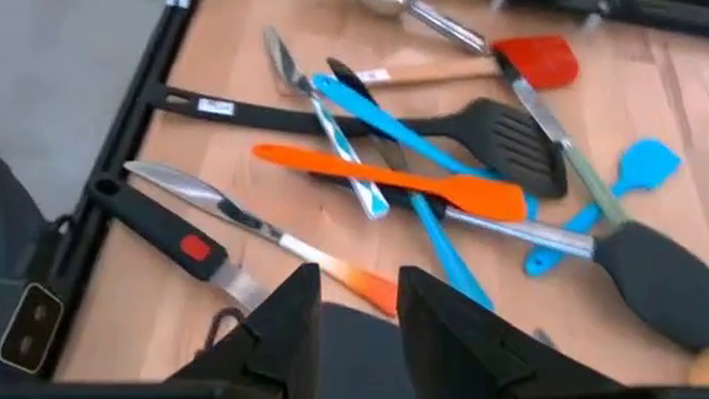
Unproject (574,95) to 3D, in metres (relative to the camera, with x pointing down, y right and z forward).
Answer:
(-0.100, 0.211, 0.469)

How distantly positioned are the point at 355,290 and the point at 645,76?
39.0cm

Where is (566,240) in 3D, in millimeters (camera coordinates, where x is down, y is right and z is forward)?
(30, 152, 352)

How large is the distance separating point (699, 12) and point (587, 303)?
399 millimetres

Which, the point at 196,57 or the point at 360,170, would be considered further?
the point at 196,57

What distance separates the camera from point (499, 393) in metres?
0.062

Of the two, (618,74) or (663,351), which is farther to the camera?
(618,74)

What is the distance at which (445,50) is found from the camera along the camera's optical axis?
18.44 inches

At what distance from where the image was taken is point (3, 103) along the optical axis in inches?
49.92

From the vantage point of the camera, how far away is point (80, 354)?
0.907 feet

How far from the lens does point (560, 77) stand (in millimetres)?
468

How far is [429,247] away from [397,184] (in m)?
0.054

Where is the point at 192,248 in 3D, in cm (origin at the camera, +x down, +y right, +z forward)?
(3.1, -10.3, 29.1)

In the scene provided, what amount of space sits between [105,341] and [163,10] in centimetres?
30.4

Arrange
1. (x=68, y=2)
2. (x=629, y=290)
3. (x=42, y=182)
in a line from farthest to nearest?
(x=68, y=2), (x=42, y=182), (x=629, y=290)

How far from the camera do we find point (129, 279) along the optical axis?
1.000 feet

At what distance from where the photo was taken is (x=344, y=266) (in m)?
0.334

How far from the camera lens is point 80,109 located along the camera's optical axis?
51.26 inches

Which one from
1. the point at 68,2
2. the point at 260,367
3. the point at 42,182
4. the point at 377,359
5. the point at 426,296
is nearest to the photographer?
the point at 260,367

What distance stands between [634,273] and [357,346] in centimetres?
20.6

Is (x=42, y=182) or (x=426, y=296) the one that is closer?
(x=426, y=296)

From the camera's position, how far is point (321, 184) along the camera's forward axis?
1.206 feet

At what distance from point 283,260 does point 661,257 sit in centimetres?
27.6
